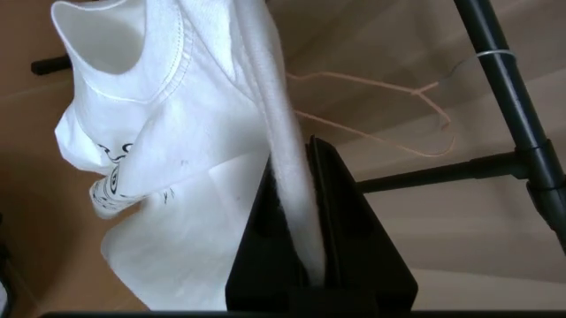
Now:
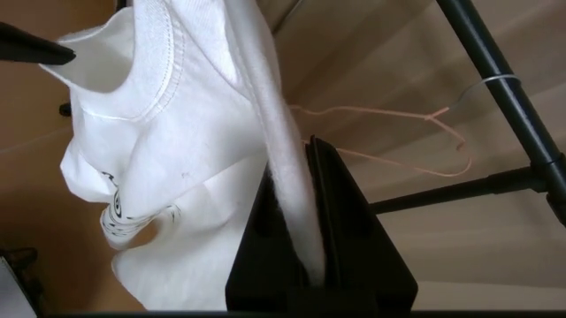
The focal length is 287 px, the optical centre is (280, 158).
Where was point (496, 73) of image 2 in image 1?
[491, 48]
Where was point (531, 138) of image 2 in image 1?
[520, 121]
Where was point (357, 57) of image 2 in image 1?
[348, 27]
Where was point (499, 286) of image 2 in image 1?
[468, 267]
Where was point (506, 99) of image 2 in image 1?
[498, 77]
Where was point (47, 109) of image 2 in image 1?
[14, 65]
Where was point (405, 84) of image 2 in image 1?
[395, 59]
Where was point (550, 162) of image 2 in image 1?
[535, 147]
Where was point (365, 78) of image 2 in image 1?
[355, 50]
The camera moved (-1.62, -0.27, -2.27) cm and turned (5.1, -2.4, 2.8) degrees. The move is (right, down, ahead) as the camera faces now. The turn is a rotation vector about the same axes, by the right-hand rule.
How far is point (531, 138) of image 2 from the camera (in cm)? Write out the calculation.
Same point in image 1: (520, 121)
Lens distortion: too large to triangulate
Estimated depth ≈ 25.9 cm
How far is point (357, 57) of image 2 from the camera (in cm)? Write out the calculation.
Same point in image 1: (348, 27)
Lens distortion: small
Corrected for the turn = (348, 27) rotated by (-5.1, 2.4, -2.8) degrees = (352, 52)
Parallax in x = 352 - 357 = -5 px, too small to triangulate
Estimated depth ≈ 60.6 cm
